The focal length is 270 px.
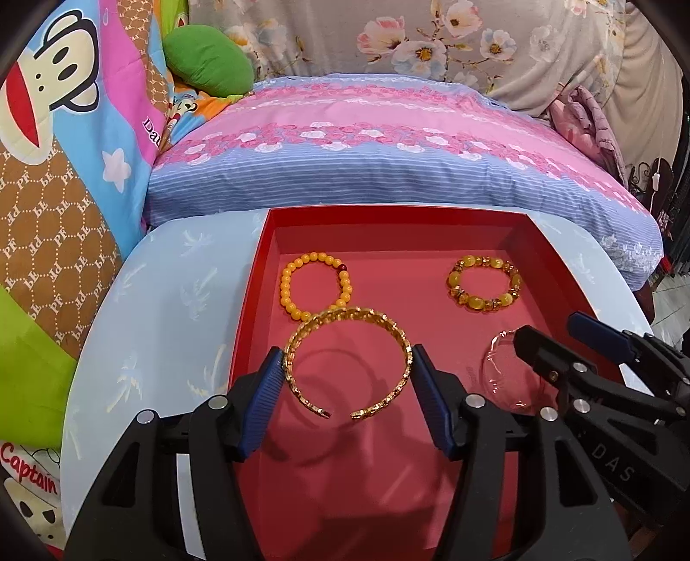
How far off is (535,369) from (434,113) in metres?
0.608

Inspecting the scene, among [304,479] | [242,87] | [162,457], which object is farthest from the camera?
[242,87]

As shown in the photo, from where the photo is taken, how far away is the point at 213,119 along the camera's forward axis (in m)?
0.458

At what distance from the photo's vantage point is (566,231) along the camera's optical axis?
10.93 inches

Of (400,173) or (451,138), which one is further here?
(451,138)

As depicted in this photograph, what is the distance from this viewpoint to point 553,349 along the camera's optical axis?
9.2 centimetres

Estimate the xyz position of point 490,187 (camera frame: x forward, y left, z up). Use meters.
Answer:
(0.315, -0.204, 0.131)

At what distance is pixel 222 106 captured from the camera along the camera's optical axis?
19.97 inches

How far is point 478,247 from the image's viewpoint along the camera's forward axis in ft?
0.772

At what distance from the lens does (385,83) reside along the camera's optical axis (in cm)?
72.9

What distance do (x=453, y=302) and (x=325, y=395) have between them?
12.2cm

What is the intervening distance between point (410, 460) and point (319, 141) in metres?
0.368

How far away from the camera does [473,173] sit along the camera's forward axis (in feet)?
1.016

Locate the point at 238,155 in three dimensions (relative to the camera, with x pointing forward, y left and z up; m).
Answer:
(0.306, 0.143, 0.167)

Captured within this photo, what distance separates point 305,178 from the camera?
0.307 meters

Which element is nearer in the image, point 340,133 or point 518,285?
point 518,285

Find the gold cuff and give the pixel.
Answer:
(347, 358)

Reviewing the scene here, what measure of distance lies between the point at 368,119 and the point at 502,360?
441 mm
